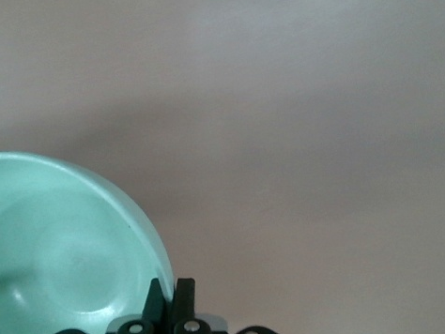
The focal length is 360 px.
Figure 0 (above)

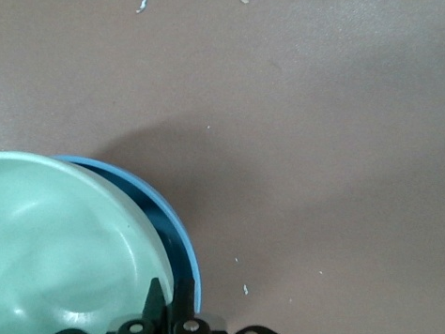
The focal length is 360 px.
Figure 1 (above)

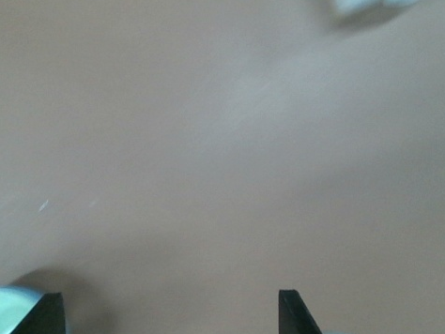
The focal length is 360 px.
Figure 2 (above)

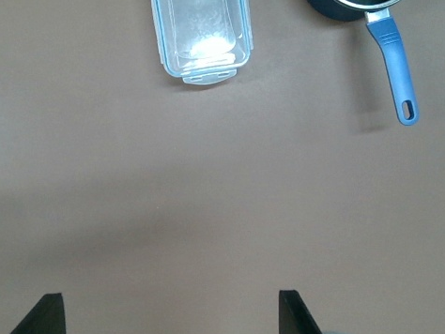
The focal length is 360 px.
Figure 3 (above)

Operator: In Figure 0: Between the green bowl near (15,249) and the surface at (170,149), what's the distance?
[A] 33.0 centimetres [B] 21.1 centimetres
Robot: [B]
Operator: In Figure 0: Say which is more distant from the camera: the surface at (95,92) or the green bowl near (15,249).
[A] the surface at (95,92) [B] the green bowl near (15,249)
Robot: [A]
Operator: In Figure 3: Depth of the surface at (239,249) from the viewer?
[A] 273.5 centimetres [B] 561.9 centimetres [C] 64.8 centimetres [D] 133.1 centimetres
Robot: [C]
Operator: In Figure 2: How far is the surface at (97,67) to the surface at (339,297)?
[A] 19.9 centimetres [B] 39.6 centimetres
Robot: [B]
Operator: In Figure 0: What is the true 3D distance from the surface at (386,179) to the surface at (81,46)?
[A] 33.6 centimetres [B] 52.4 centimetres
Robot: [A]
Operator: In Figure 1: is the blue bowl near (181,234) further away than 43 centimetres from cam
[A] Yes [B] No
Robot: [B]
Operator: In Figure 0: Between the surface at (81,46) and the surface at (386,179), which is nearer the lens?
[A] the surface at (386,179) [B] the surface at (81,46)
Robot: [B]
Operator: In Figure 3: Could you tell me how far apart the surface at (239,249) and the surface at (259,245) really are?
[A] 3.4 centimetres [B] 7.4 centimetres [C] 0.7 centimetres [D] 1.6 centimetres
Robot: [A]
